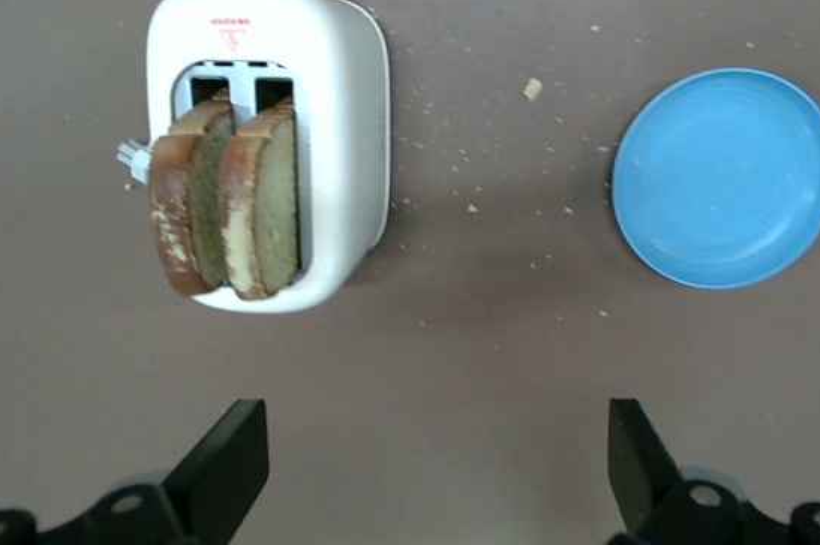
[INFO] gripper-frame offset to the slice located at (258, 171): 11 cm left; 6 cm up; 15 cm forward.
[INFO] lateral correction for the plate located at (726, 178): Right.
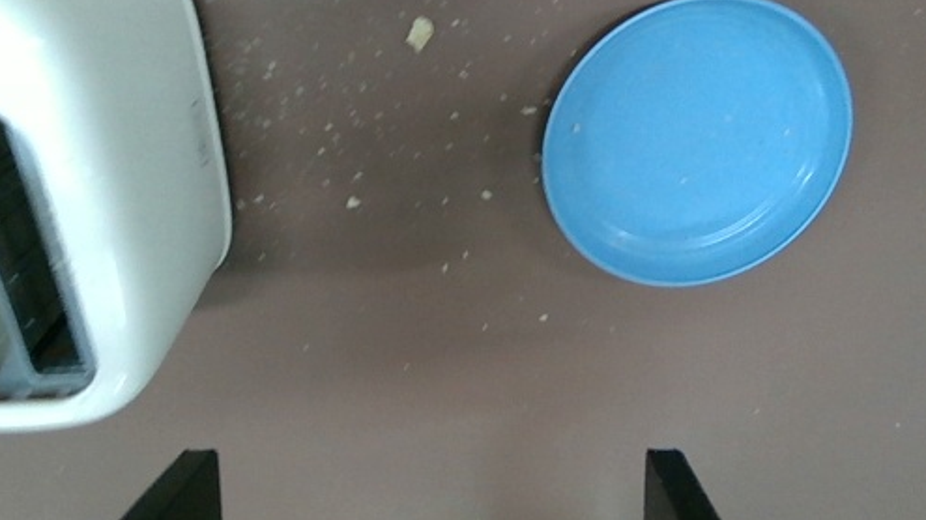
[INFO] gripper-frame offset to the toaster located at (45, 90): 16 cm left; 9 cm up; 12 cm forward.
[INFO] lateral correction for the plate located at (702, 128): Right.
